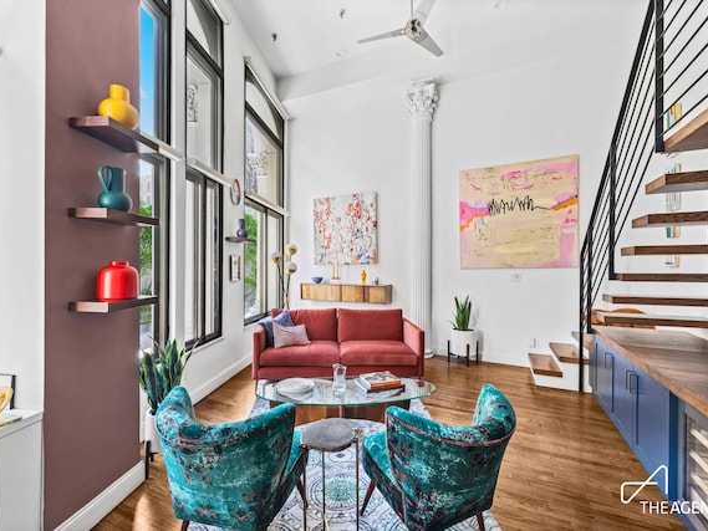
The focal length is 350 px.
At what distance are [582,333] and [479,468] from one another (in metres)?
3.01

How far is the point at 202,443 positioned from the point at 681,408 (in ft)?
7.61

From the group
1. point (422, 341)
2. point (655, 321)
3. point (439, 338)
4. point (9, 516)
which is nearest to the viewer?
point (9, 516)

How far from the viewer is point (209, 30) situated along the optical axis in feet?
12.6

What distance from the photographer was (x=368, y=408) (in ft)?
9.31

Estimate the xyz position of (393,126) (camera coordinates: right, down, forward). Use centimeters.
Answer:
(62, -217, 551)

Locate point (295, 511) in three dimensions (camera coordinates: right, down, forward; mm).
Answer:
(-313, 1316, 1886)

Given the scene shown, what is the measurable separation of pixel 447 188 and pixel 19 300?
4772mm

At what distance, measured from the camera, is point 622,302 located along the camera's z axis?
8.01 ft

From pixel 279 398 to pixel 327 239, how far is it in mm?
3863

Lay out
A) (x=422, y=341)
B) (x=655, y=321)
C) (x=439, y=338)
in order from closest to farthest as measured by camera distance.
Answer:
(x=655, y=321)
(x=422, y=341)
(x=439, y=338)

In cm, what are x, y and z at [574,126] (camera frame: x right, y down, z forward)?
(276, -175, 445)

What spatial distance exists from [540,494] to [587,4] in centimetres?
474

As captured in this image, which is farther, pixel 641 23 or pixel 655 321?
pixel 641 23

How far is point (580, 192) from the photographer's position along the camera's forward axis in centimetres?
442

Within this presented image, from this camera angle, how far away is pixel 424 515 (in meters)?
1.42

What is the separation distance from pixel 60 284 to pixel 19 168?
0.54 meters

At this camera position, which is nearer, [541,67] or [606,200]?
[606,200]

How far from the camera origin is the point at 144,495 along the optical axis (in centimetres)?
203

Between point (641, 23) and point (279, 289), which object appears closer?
point (641, 23)

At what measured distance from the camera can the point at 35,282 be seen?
1.56 meters

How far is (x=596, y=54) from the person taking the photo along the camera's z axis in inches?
171

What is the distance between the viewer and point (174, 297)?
3.06 meters
